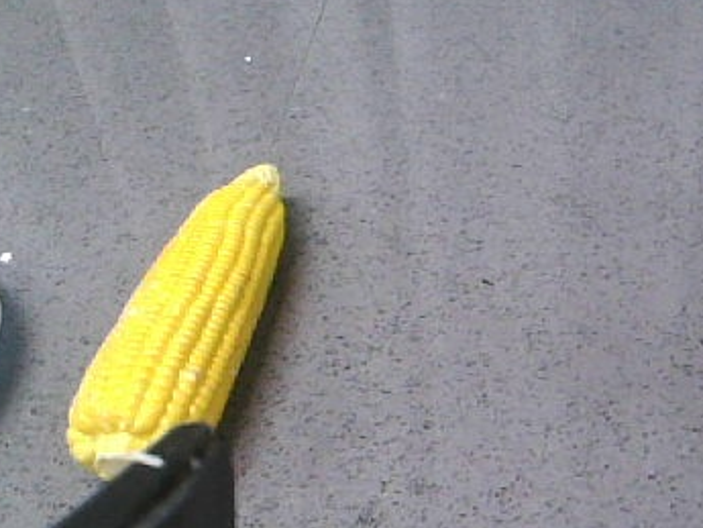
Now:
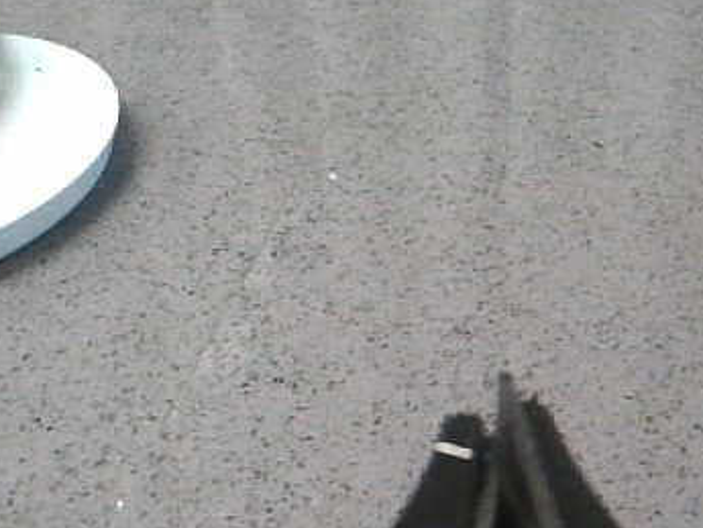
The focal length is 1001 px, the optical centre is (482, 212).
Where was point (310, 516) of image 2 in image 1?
out of view
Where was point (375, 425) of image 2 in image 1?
out of view
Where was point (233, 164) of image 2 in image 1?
hidden
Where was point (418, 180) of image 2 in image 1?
[313, 345]
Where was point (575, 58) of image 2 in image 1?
[458, 181]
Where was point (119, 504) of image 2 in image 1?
out of view
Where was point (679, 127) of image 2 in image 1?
[563, 251]
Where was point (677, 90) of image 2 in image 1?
[558, 209]
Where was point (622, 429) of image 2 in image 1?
out of view
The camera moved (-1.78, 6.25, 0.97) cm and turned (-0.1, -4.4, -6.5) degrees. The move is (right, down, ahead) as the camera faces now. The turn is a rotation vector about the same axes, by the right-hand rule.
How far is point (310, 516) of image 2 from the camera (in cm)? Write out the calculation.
Same point in image 1: out of view, so can't triangulate
Depth by eye ≈ 28.7 cm
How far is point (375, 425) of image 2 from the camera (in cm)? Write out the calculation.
Same point in image 1: out of view, so can't triangulate
Depth by eye ≈ 31.4 cm
